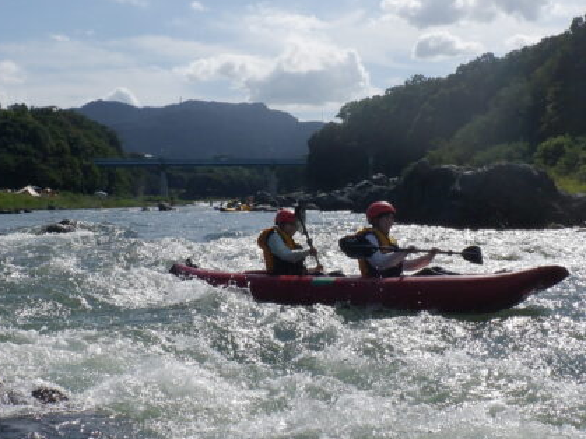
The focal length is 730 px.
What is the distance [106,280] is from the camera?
10.6 metres

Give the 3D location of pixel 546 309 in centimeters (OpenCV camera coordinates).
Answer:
(287, 102, 809)

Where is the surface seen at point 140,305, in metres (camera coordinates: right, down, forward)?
(-1.81, 1.03, 8.69)

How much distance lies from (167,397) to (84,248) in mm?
10991

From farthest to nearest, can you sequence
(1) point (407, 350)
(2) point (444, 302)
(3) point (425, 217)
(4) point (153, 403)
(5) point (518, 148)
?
(5) point (518, 148) > (3) point (425, 217) > (2) point (444, 302) > (1) point (407, 350) > (4) point (153, 403)

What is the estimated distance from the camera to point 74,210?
4074cm

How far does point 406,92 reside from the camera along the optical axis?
263 feet

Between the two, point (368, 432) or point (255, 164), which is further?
point (255, 164)

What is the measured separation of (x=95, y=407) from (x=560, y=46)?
53.0 m

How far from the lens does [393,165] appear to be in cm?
7683

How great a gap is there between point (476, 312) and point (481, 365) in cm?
231

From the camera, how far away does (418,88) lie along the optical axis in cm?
7913

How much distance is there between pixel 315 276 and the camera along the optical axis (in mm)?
8772

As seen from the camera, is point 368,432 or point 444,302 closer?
point 368,432

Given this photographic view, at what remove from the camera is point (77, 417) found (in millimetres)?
4426

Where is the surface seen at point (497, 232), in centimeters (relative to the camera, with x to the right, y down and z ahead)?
(558, 37, 1965)

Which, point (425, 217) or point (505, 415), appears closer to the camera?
point (505, 415)

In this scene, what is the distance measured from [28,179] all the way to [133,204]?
12693 mm

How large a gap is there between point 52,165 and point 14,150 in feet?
11.9

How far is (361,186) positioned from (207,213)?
875 cm

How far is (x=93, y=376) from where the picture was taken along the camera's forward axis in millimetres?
5493

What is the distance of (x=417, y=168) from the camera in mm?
26062

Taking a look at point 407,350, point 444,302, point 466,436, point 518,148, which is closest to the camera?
point 466,436
